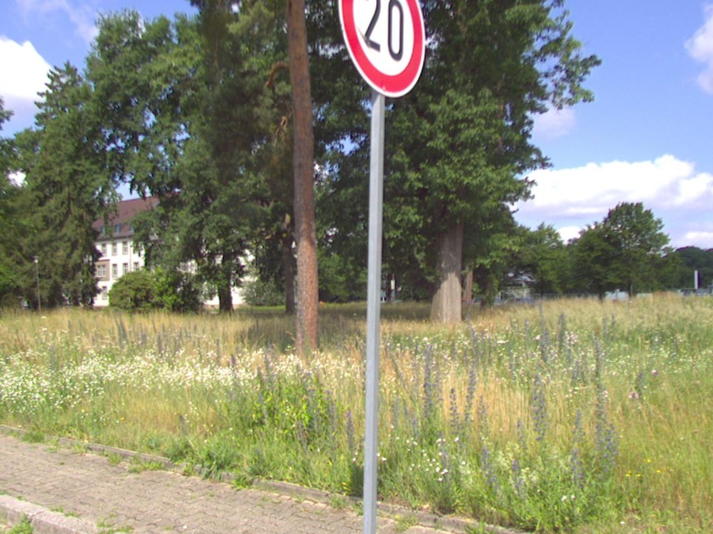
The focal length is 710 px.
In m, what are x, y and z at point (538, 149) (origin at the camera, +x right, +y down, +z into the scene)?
(7.63, -4.79, 30.68)

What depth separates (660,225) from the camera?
80.3 metres

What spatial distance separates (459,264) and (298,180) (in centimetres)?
1489

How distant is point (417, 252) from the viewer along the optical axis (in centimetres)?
3323

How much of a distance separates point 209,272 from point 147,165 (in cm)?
1000

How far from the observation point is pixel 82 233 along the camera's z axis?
6613cm

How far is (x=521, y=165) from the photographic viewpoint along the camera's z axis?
107ft

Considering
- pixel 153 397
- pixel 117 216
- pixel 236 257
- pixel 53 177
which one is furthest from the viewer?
pixel 53 177

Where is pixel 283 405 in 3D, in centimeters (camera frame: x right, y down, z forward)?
(-70, 128, 663)

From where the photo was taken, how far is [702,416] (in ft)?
21.7

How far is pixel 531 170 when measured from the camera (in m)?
32.8

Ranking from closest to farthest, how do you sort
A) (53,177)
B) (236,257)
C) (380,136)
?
(380,136), (236,257), (53,177)

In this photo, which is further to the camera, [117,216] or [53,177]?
[53,177]

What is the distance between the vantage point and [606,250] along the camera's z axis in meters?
80.9

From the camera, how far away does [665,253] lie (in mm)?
79073

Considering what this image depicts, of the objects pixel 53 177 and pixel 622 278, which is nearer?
pixel 53 177

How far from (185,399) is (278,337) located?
15.5 m

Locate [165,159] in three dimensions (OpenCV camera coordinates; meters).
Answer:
(-14.59, -7.98, 53.38)

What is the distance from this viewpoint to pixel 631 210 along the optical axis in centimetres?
8104

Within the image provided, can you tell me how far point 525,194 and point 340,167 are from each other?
8055 mm

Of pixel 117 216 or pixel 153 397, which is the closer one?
pixel 153 397

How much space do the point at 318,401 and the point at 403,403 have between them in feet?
3.98

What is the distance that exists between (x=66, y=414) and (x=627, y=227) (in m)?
79.0
